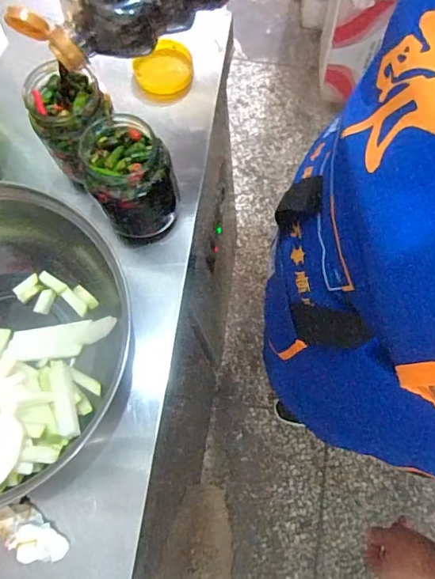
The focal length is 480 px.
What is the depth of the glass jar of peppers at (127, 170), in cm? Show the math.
Opposite edges: (127, 114), (128, 240)
Real size ≈ 12.3 cm
Size in pixels = √((128 - 127)² + (240 - 114)²) = 126 px
Depth = focal length × real size / size in pixels = 480 × 12.3 / 126 = 46.9 cm
